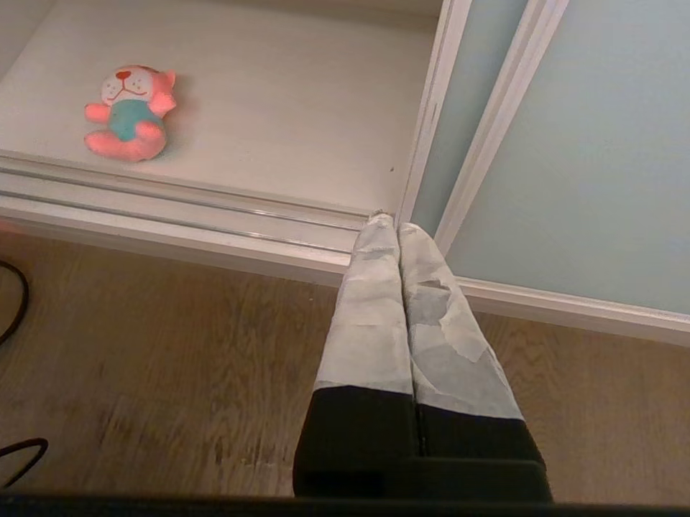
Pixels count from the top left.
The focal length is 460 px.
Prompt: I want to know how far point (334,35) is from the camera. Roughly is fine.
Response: 0.87 m

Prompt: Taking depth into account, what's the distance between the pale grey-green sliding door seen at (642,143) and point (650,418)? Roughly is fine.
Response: 0.48 m

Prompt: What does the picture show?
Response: A gripper with white-wrapped fingers points toward an open cabinet with sliding doors, where a pink plush toy lies inside, above a wood-grain floor.

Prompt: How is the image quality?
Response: Dim and slightly soft

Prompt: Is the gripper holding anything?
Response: No, its fingers hold nothing visible

